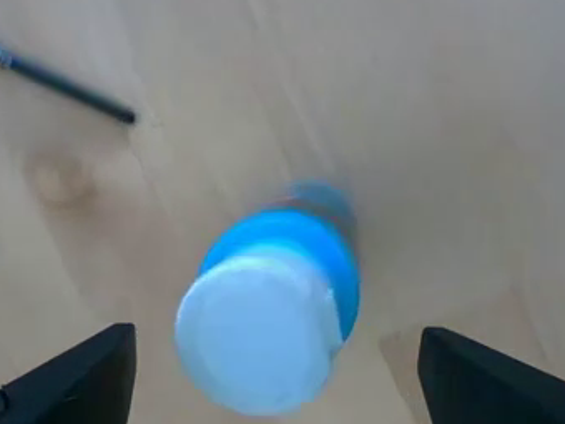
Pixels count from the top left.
Before grasping, in my camera's picture, do I need to go up or down to point straight at the blue bottle at pixel 271,306?
Options: up | down
Answer:
up
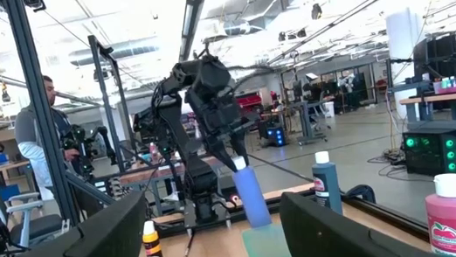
Before grasping, in my camera's picture, do I need to go up or down to point straight at the pink bottle at pixel 448,222?
Options: down | up
Answer:
down
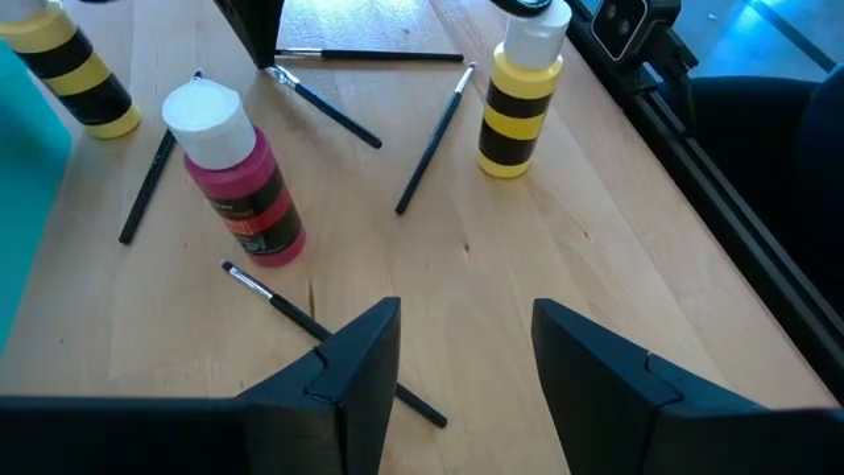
Before grasping, in my camera's picture, do I need to go up or down to point straight at the pink bottle at pixel 238,178?
Options: down | up
Answer:
up
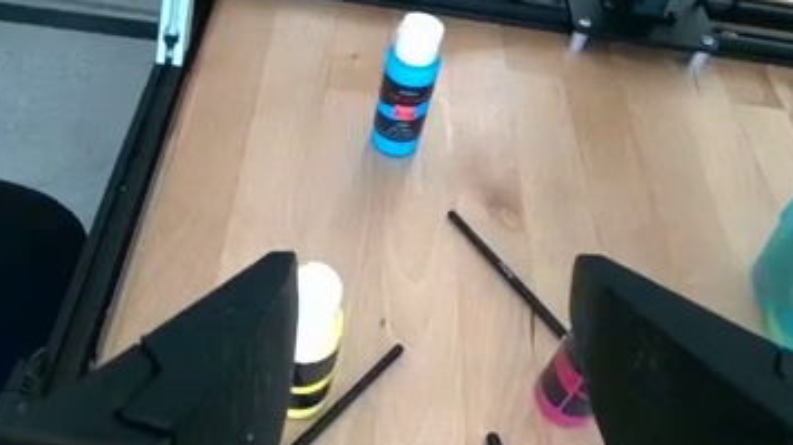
Before grasping, in my camera's picture, do I need to go up or down to point straight at the pink bottle at pixel 562,383?
Options: up | down
Answer:
down
